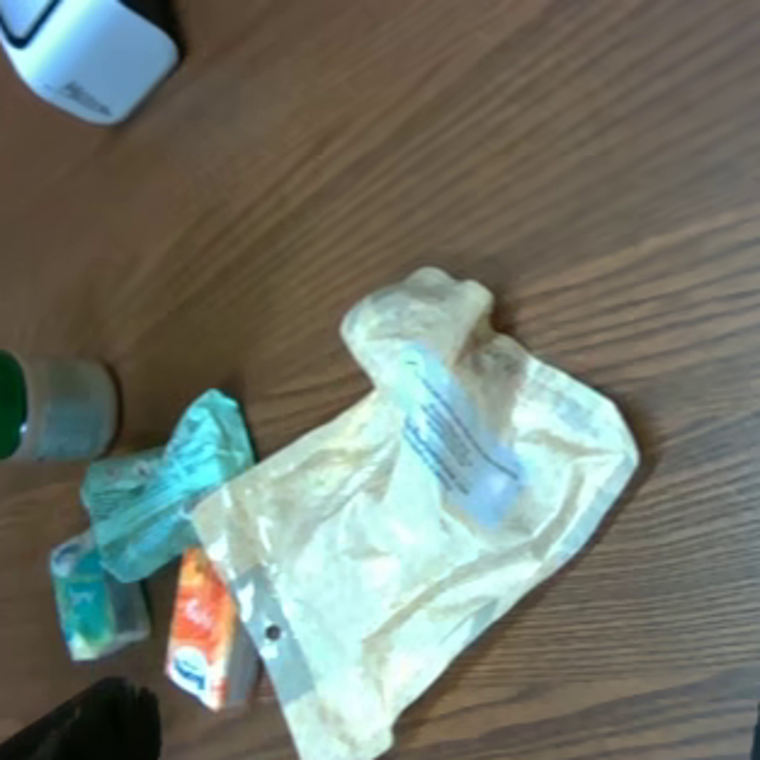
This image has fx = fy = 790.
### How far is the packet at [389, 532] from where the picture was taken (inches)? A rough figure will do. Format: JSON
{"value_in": 13}

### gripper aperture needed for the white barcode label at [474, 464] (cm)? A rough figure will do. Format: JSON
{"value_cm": 3}

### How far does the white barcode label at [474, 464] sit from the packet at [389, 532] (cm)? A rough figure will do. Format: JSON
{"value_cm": 5}

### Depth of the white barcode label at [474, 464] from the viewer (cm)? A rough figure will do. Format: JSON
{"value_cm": 31}

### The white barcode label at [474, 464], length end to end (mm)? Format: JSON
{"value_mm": 65}

